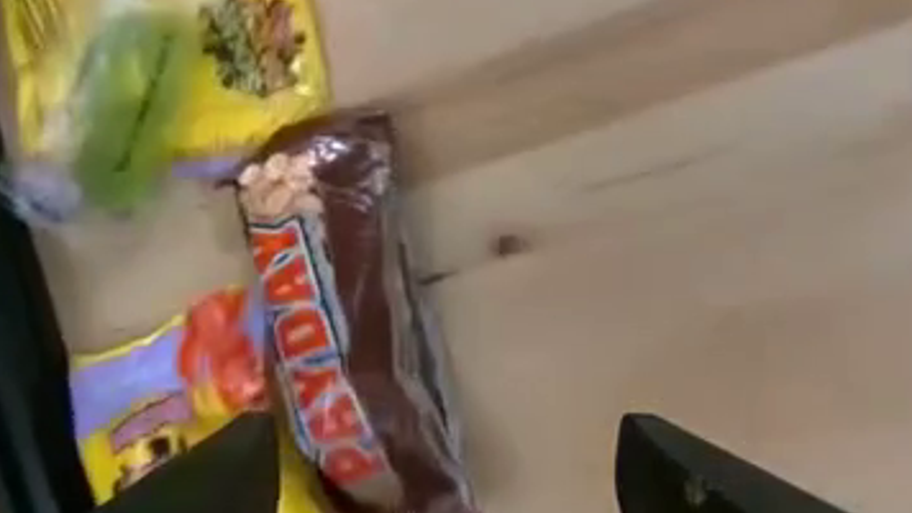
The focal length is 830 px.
Query: Depth of the bar near [354, 332] from the viewer?
Result: 16.4 cm
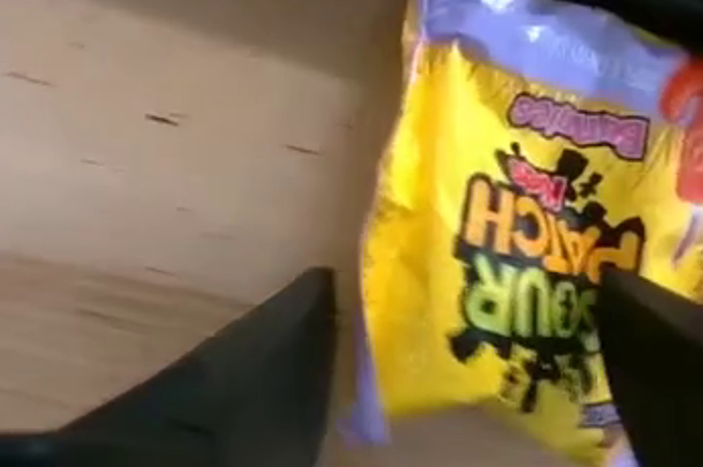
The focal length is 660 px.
Query: Depth of the yellow candy packet near [543, 226] from the viewer?
Result: 10.0 cm
